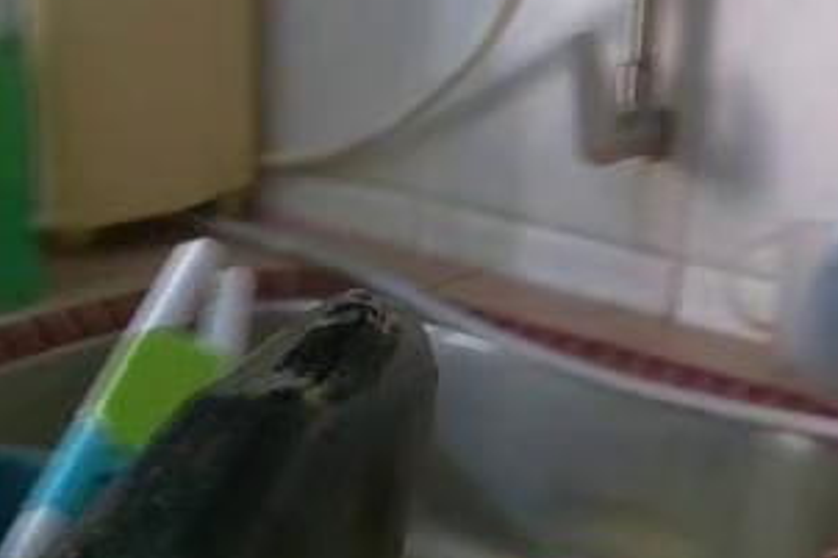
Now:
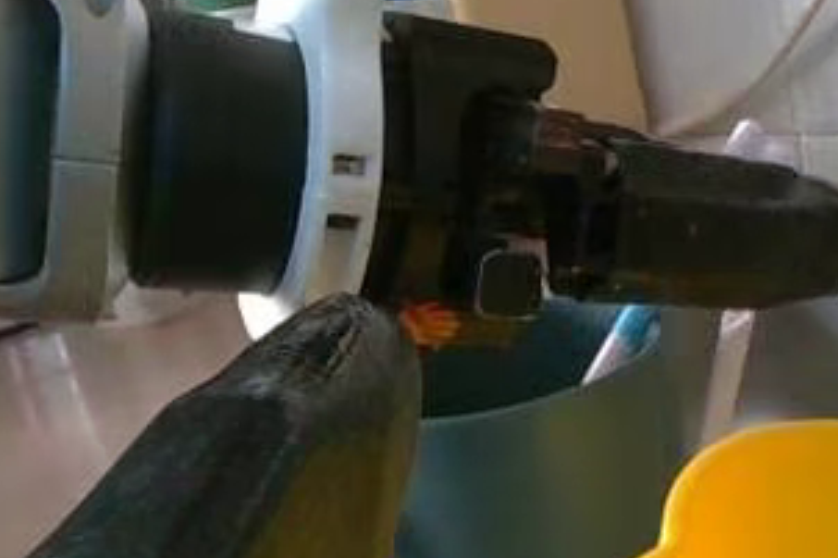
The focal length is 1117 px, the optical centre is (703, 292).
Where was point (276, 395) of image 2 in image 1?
on the gripper
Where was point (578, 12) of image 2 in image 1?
[191, 8]
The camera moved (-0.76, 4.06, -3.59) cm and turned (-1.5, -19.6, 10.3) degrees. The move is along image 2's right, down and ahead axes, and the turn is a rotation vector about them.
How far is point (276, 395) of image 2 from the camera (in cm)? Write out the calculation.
Same point in image 1: it moves with the camera, so can't triangulate
Depth by eye ≈ 7.4 cm
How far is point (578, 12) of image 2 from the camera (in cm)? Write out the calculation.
Same point in image 1: (191, 8)
Lens distortion: small
Without the rotation = (191, 8) rotated by (1.5, 19.6, -10.3) degrees = (561, 60)
Parallax in y = 60 - 12 = 48 px
Pixels from centre = 60 - 292 = -232 px
Depth = (focal length × move down - pixels from centre × move ahead) / parallax = (1117 × 4.06 - (-232) × (-3.59)) / 48 = (4535.02 - 832.88) / 48 = 3702.14 / 48 = 77.1 cm
